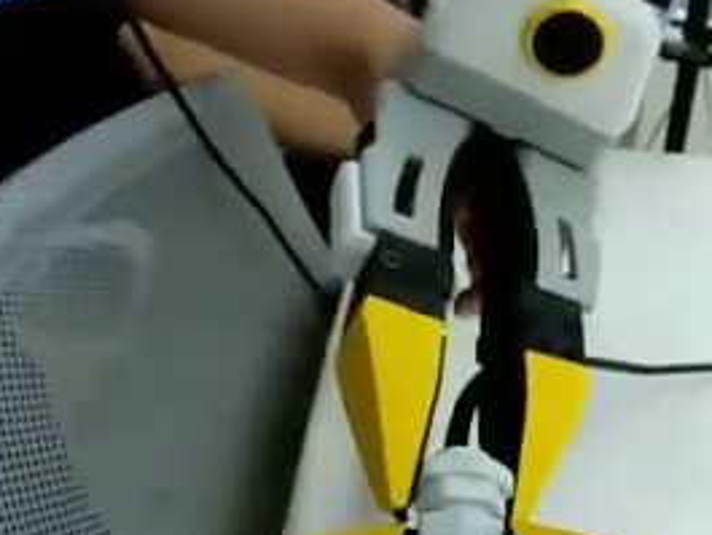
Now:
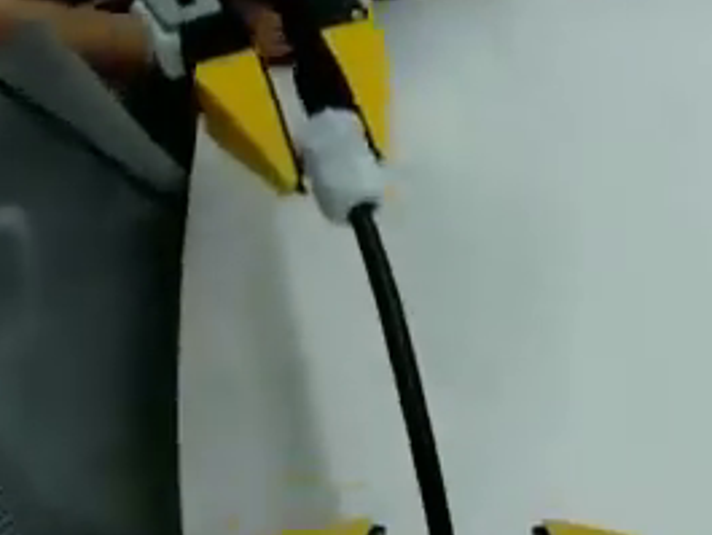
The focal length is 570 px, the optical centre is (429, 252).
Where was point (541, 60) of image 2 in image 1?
[709, 240]
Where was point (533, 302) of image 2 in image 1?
[668, 499]
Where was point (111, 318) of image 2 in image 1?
[234, 398]
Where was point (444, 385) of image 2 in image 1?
out of view
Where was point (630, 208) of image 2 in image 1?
out of view
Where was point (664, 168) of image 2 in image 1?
out of view
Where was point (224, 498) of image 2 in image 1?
out of view
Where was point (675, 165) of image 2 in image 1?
out of view
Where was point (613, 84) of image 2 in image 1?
out of view
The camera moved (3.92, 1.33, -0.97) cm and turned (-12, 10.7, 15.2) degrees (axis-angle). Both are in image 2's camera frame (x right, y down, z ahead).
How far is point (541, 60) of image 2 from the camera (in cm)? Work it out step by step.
Match in image 1: (709, 240)
Lens distortion: too large to triangulate
Depth by eye ≈ 54.9 cm
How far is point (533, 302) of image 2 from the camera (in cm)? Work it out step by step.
Match in image 1: (668, 499)
Lens distortion: too large to triangulate
Depth by eye ≈ 31.7 cm
